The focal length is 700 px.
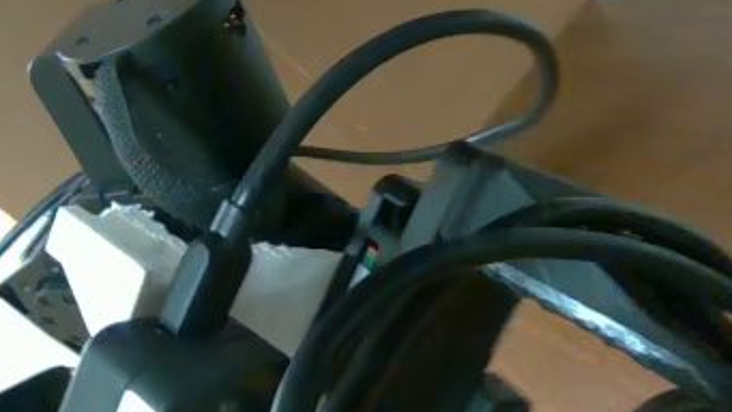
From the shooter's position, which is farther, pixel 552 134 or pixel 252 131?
pixel 552 134

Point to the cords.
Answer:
(604, 247)

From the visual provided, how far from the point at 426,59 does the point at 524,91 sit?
159mm

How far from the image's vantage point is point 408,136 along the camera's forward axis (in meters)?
1.064

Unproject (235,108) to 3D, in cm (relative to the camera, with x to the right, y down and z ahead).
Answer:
(-4.0, -3.0, 21.0)

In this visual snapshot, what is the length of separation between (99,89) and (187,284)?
9.1 centimetres

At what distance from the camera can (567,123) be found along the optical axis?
0.942 m

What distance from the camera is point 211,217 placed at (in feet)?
0.706

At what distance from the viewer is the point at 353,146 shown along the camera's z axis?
40.71 inches

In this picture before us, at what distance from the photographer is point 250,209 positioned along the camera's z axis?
0.157 m

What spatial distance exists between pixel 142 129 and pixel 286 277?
0.199 ft

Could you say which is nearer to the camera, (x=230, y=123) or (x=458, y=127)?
(x=230, y=123)

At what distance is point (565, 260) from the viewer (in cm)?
13.9

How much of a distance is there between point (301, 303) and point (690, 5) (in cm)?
87.4

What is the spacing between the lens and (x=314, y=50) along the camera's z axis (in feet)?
3.251

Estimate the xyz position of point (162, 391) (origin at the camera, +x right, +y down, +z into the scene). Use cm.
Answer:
(-3.7, 3.3, 12.2)

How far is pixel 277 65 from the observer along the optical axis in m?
0.977

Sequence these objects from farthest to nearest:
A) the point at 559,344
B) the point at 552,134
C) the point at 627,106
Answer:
the point at 552,134
the point at 627,106
the point at 559,344
